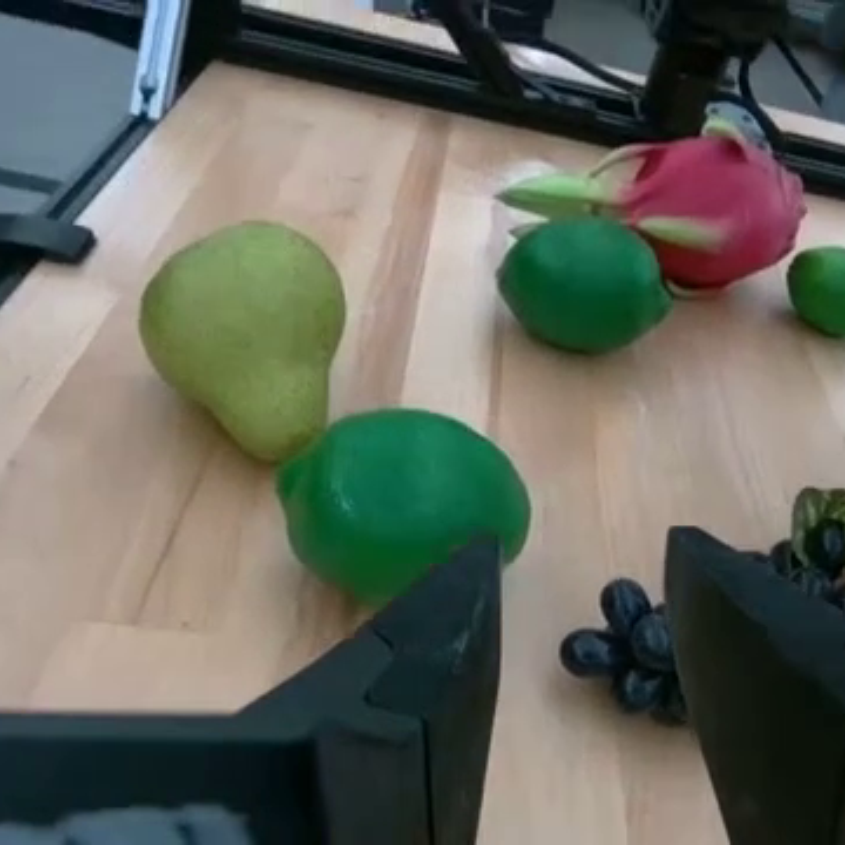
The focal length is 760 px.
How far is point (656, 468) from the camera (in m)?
0.35
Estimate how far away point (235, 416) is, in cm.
28.8
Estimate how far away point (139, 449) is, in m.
0.30
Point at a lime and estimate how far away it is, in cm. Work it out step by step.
Location: (841, 289)
Edge pixels: (841, 247), (841, 336)
Apparent size = 336 - 247 = 89 px
Actual size ≈ 5.3 cm
Depth = focal length * actual size / apparent size = 760 * 5.3 / 89 = 45.3 cm
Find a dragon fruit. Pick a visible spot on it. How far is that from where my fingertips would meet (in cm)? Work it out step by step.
Where the fingertips would meet: at (581, 556), depth ≈ 10.9 cm
Dragon fruit: at (705, 198), depth ≈ 41.9 cm
Forward = object depth - fingertip depth = 41.9 - 10.9 = 31.0 cm
Right of the fingertips ≈ 9.9 cm
Down from the fingertips ≈ -14.5 cm
Distance = sqrt(forward^2 + right^2 + down^2) = sqrt(31.0^2 + 9.9^2 + (-14.5)^2) = 35.6 cm
